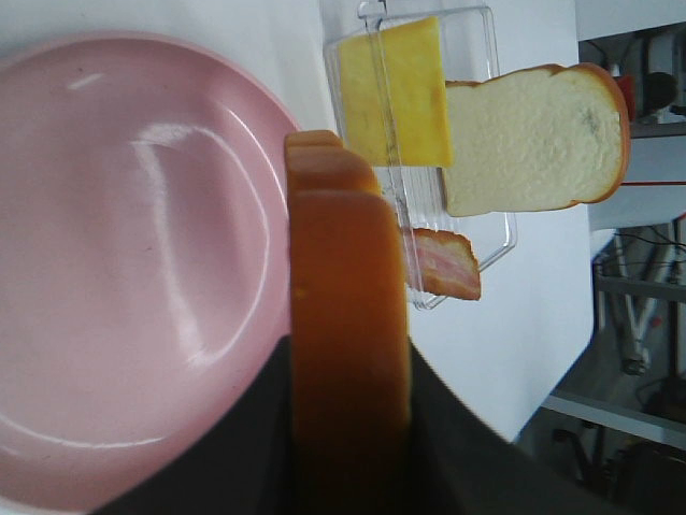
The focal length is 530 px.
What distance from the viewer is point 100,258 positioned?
0.804ft

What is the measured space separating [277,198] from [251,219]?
0.020m

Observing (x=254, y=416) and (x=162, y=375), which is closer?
(x=254, y=416)

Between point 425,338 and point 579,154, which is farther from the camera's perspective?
point 425,338

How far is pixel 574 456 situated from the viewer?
2.711m

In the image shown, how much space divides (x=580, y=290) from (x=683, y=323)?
137.43 inches

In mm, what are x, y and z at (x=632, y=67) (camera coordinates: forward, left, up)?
(2893, -1585, 1043)

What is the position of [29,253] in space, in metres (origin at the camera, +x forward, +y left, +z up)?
(0.224, 0.131, 0.002)

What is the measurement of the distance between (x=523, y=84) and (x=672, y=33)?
300.2cm

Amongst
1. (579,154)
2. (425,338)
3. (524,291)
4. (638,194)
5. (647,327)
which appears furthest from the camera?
(647,327)

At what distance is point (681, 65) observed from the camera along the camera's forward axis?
272.9 cm

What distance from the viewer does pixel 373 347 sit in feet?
0.263

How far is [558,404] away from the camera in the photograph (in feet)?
6.717

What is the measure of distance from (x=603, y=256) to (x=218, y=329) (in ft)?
9.636

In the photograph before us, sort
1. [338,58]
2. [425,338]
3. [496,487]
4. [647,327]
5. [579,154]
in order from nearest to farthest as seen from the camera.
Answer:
[496,487] → [338,58] → [579,154] → [425,338] → [647,327]

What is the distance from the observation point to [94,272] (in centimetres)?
24.4

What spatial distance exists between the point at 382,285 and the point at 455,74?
39.4 cm

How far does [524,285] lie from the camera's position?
571 millimetres

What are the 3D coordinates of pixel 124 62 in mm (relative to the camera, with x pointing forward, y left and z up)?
(233, 97, 86)

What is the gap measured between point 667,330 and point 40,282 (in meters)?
4.107

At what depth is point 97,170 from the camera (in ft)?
0.788

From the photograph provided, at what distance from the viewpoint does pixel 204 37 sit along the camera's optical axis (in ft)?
0.916
